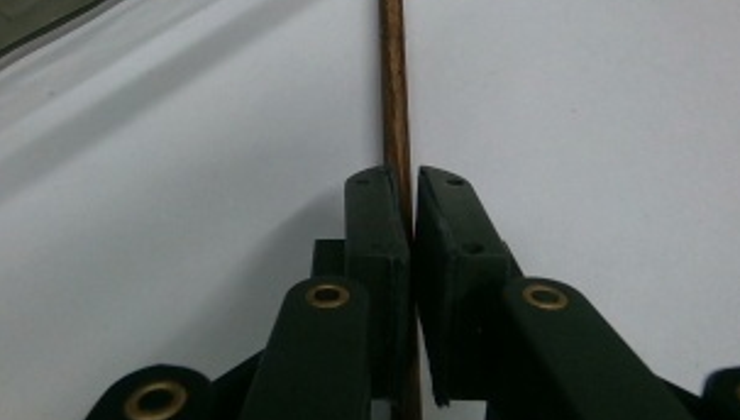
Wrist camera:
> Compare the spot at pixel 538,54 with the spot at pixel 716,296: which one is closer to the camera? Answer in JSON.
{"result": "spot at pixel 716,296"}
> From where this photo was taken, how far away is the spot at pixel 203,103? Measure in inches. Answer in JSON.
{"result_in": 5}
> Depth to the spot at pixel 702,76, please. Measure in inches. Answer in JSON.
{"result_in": 6}
